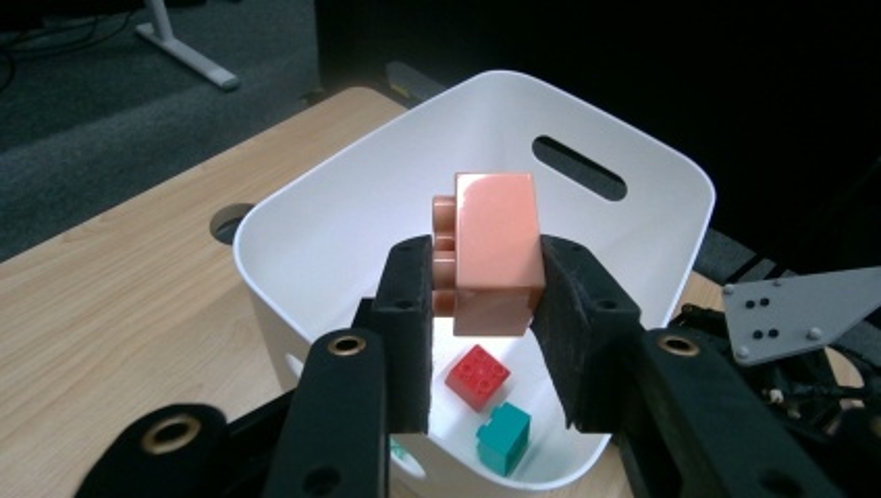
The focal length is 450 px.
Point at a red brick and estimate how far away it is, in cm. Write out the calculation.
Pixel: (478, 376)
Opposite edges: (459, 398), (495, 357)
Span in the image = sqrt((495 - 459)**2 + (398 - 357)**2) = 55 px
Physical span ~ 3.7 cm
Depth = focal length * physical span / span in the image = 450 * 3.7 / 55 = 30.3 cm
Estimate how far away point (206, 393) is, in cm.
29.3
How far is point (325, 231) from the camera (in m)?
0.264
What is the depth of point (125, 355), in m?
0.299
